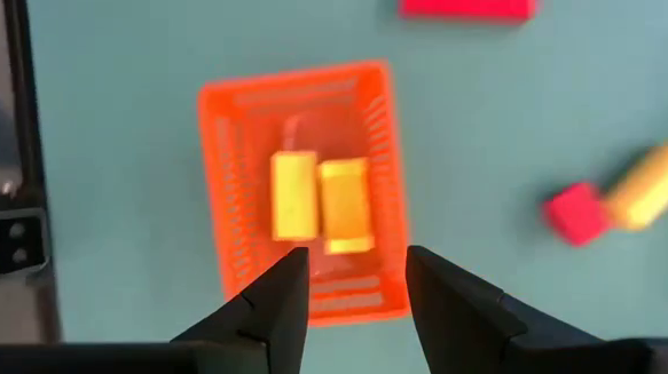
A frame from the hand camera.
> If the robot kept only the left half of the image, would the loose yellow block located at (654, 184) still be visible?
no
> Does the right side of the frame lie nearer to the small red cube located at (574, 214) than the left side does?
yes
